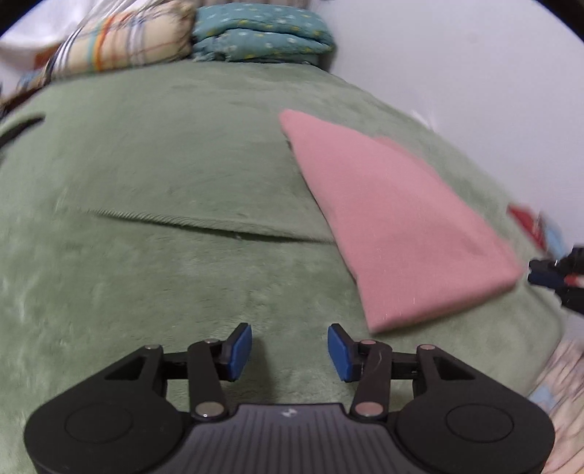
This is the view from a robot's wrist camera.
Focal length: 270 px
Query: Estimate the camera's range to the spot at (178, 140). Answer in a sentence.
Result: The distance between the lens and the spot at (178, 140) is 34.9 centimeters.
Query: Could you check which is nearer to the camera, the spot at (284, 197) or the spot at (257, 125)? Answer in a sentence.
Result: The spot at (284, 197) and the spot at (257, 125) differ in depth, and the closer of them is the spot at (284, 197).
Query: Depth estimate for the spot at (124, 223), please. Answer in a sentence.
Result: In camera coordinates, the spot at (124, 223) has a depth of 22.8 centimeters.
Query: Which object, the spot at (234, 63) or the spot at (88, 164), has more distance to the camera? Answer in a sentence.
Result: Of the two, the spot at (234, 63) and the spot at (88, 164), the farther is the spot at (234, 63).
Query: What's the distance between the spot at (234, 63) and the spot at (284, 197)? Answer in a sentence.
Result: The straight-line distance between the spot at (234, 63) and the spot at (284, 197) is 101.5 centimeters.
